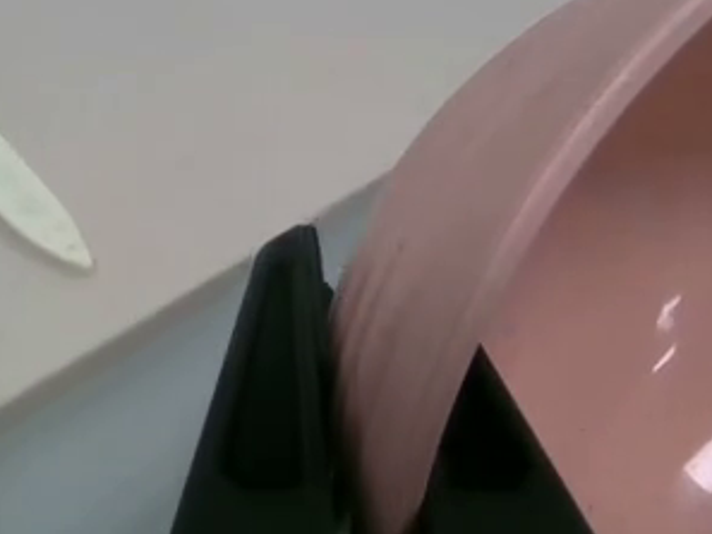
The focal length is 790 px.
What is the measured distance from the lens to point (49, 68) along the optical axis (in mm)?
406

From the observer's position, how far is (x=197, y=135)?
1.271 feet

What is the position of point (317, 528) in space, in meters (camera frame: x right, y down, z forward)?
(-0.004, 0.024, 0.071)

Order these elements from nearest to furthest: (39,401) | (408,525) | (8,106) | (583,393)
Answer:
(408,525)
(583,393)
(39,401)
(8,106)

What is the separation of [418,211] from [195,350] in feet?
1.046

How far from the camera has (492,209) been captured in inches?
2.94

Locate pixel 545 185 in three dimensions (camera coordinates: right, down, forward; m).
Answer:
(0.016, -0.007, 0.072)

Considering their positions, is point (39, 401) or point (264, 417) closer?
point (264, 417)

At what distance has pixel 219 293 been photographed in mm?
336

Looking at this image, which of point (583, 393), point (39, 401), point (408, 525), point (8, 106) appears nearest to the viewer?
point (408, 525)

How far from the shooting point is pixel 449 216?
0.081 meters

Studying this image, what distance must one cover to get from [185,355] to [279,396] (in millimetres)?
314

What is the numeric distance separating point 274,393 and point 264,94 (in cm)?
34.9

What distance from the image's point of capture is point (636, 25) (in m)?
0.079

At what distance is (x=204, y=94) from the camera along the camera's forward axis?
40.8 cm

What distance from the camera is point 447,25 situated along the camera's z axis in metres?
0.479

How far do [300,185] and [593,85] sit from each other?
304mm

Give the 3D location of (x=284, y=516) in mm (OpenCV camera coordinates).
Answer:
(-7, 23, 72)

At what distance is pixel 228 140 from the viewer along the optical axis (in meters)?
0.389

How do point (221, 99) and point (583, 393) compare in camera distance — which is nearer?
point (583, 393)

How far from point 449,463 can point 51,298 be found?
0.267 m

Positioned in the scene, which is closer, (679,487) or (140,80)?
(679,487)

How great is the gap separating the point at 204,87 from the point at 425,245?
1.160 feet
